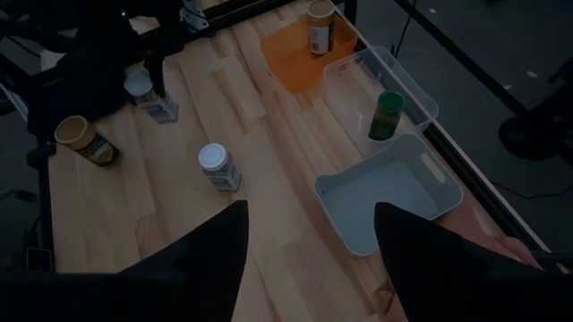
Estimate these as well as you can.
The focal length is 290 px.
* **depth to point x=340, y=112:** 61.2 cm
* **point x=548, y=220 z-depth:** 125.6 cm
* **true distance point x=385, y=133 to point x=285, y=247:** 26.9 cm
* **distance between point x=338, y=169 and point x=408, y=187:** 12.8 cm
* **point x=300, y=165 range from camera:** 56.4 cm
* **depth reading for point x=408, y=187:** 51.7 cm
